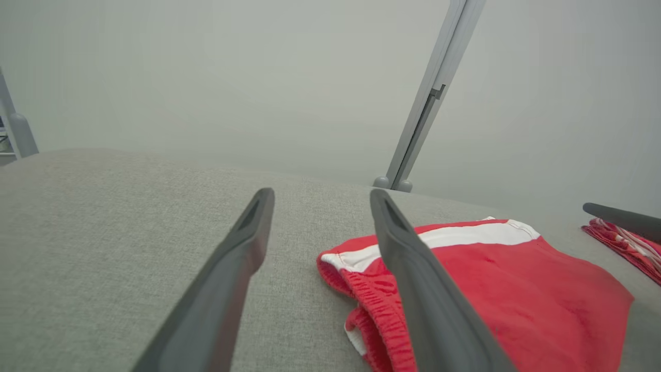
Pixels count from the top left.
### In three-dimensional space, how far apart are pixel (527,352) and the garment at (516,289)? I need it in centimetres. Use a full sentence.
Taking depth into account, pixel (527,352) and the garment at (516,289) are 7.4 centimetres apart.

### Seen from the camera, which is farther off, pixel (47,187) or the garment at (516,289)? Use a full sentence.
Of pixel (47,187) and the garment at (516,289), the more distant from the viewpoint is pixel (47,187).

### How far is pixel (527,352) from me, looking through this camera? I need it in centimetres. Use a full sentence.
From the lens, pixel (527,352) is about 16.4 centimetres away.

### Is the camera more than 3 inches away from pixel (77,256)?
Yes.

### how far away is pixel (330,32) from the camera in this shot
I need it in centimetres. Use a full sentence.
The range from the camera to pixel (330,32) is 53.0 centimetres.

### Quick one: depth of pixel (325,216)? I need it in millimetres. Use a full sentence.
From where the picture was taken, pixel (325,216) is about 303 millimetres away.

